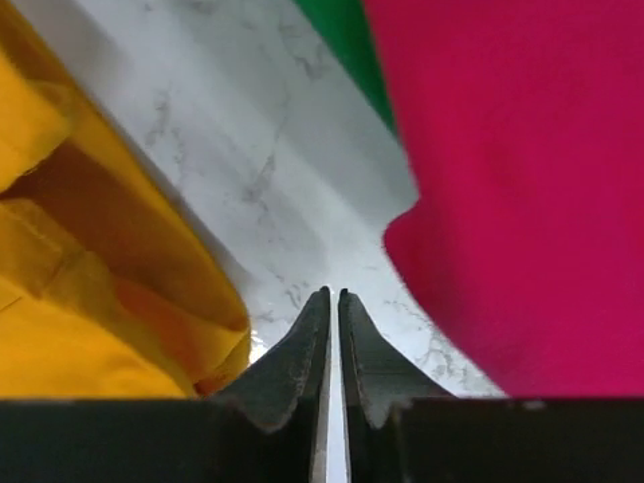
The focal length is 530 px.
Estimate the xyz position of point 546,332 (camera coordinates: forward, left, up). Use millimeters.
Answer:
(90, -39, -16)

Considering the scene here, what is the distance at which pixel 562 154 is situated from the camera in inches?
3.14

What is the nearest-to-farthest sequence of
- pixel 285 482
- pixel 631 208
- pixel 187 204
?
pixel 285 482 < pixel 631 208 < pixel 187 204

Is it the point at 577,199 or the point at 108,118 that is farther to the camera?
the point at 108,118

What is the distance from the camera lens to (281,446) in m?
0.06

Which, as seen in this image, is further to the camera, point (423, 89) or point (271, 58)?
point (271, 58)

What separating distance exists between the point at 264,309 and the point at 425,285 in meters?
0.09

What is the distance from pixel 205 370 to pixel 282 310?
0.103 feet

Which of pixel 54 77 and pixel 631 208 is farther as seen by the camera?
pixel 54 77

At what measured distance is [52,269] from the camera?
126mm

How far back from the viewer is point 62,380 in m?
0.16

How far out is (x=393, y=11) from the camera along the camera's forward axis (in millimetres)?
76

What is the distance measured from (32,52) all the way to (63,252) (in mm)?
51

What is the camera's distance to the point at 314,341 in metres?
0.11

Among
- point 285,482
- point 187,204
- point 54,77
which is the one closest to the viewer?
point 285,482

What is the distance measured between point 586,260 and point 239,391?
0.06 metres

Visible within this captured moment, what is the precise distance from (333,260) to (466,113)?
0.327 ft

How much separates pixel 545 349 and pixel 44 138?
11.5cm

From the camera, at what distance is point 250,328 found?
0.529 ft

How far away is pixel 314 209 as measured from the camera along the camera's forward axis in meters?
0.16

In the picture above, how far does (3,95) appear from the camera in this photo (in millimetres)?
117

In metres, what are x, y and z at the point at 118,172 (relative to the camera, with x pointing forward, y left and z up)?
(0.145, 0.056, 0.019)

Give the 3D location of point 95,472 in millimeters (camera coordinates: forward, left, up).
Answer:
(32, 14, -14)
